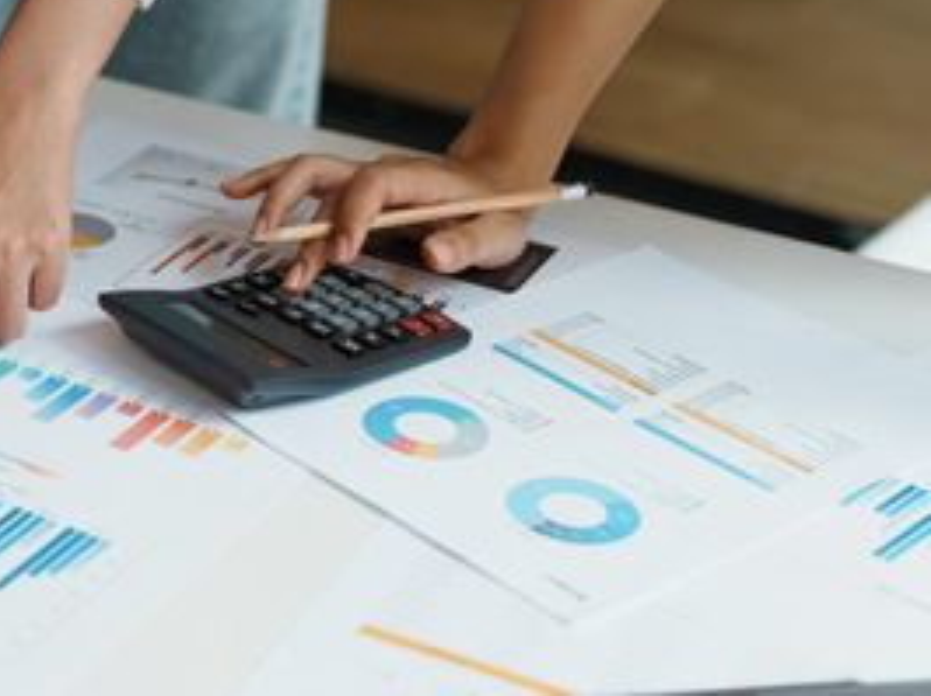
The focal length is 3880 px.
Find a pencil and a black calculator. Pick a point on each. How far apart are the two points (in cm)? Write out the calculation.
Pencil: pixel (432, 211), depth: about 178.6 cm
Black calculator: pixel (288, 334), depth: about 170.9 cm
Difference in the image plane: about 8.8 cm
Depth difference = 178.6 - 170.9 = 7.7 cm
Distance = sqrt(difference in the image plane^2 + depth difference^2) = sqrt(8.8^2 + 7.7^2) = 11.7 cm
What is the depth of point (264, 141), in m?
1.96
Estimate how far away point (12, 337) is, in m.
1.73
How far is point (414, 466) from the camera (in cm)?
163.7
